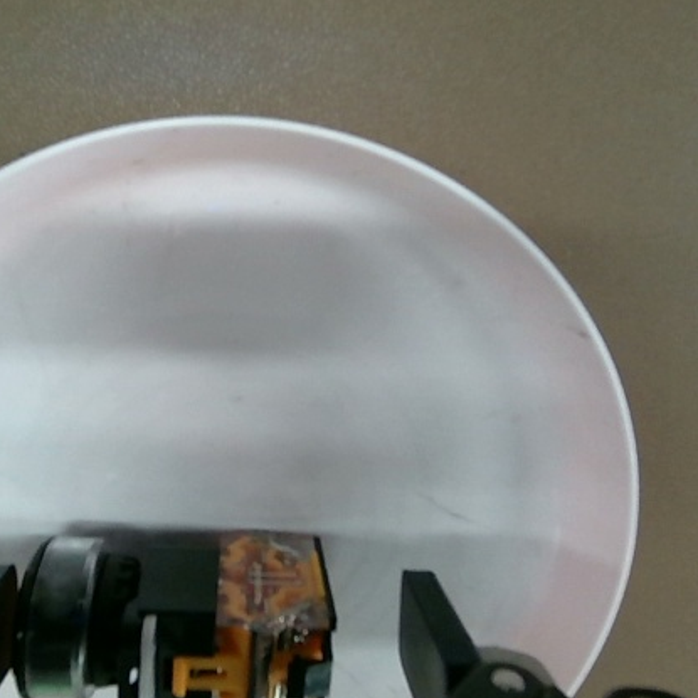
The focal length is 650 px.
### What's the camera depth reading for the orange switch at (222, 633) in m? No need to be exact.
0.13 metres

